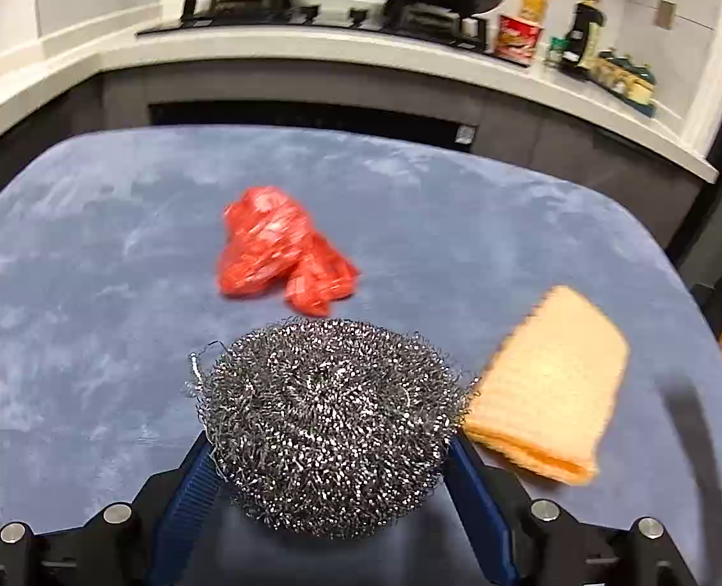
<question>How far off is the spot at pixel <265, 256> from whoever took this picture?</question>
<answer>0.188 m.</answer>
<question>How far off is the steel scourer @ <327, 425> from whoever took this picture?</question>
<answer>0.104 m.</answer>
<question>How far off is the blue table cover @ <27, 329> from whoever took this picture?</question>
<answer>0.157 m.</answer>
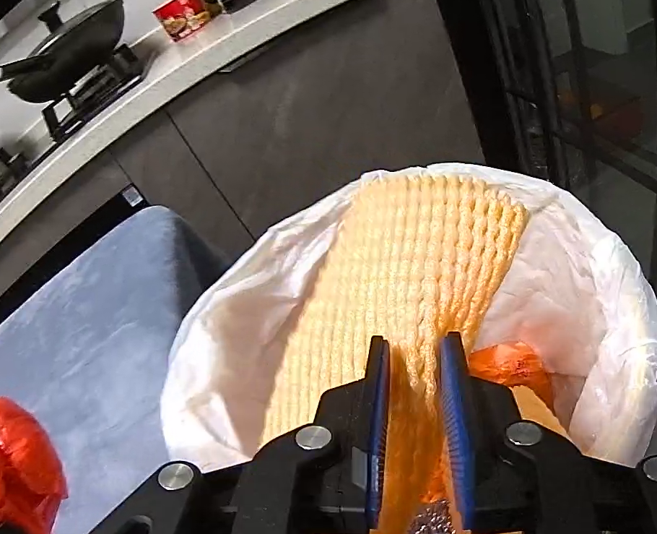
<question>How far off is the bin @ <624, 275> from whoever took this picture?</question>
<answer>0.177 m.</answer>
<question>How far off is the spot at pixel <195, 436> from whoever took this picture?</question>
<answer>0.208 m.</answer>
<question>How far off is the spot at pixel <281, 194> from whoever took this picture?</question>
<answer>0.817 m.</answer>
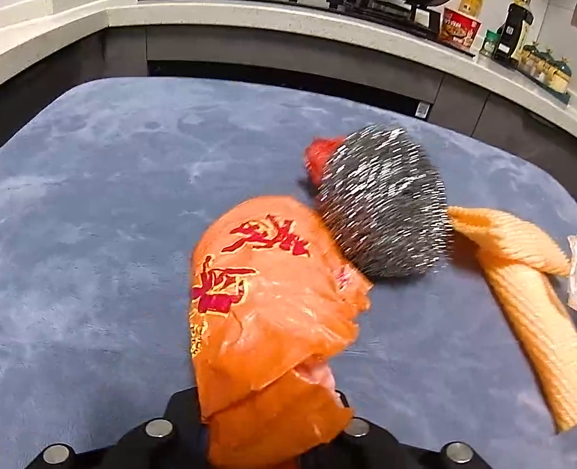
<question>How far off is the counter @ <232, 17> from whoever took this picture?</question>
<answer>0.535 m.</answer>
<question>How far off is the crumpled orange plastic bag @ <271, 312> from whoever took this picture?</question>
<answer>0.090 m.</answer>
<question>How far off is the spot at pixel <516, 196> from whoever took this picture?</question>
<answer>0.314 m.</answer>
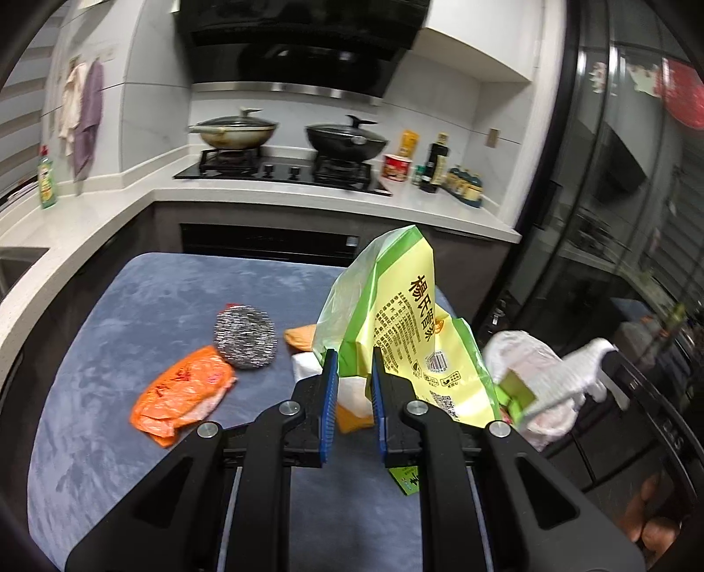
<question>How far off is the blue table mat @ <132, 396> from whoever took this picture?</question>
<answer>0.229 m.</answer>
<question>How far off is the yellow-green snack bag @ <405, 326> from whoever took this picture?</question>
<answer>0.131 m.</answer>
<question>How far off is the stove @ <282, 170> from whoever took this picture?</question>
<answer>0.896 m.</answer>
